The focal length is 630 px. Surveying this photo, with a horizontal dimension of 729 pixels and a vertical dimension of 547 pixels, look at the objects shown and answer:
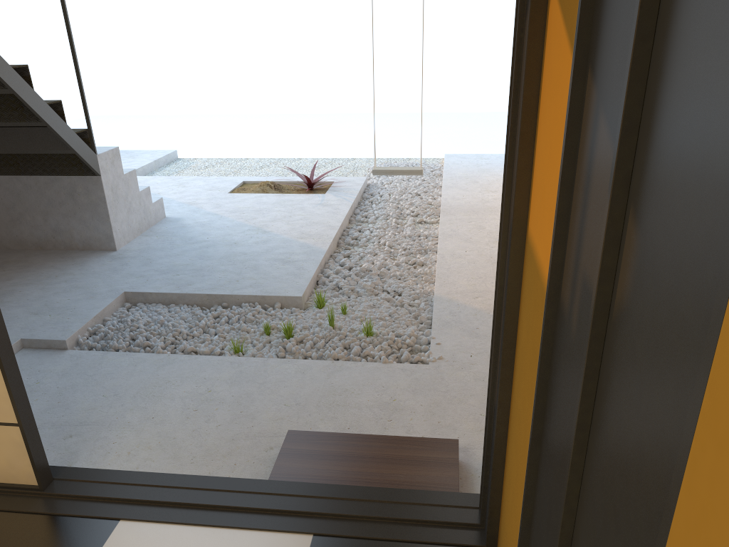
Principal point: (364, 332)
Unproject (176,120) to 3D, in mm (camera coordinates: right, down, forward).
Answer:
(-5073, -5715, 16934)

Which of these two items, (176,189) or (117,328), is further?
(176,189)

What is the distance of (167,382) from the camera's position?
3.18 meters

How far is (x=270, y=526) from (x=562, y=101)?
1567 mm

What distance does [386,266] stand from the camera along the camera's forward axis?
4.68 metres

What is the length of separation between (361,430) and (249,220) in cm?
328

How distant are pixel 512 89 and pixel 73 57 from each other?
3880 mm

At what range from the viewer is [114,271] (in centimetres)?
447

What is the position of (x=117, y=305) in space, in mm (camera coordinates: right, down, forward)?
(-1594, -174, 4049)

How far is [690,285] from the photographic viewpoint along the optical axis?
0.54 metres

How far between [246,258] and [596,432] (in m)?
4.05

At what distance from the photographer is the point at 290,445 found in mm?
2521

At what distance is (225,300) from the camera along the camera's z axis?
13.4ft

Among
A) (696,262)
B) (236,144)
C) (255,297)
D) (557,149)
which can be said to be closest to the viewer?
(696,262)

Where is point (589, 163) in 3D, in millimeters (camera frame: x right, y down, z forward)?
(341, -257, 955)

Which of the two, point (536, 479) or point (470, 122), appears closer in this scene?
point (536, 479)

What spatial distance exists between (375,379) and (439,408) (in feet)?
1.32

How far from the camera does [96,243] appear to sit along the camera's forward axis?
488 cm

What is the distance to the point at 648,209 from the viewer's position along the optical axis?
26.1 inches

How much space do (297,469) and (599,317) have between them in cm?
175

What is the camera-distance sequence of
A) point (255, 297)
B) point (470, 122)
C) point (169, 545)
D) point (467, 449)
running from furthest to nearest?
point (470, 122), point (255, 297), point (467, 449), point (169, 545)

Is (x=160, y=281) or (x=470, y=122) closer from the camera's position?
(x=160, y=281)

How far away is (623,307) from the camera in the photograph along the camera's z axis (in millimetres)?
746
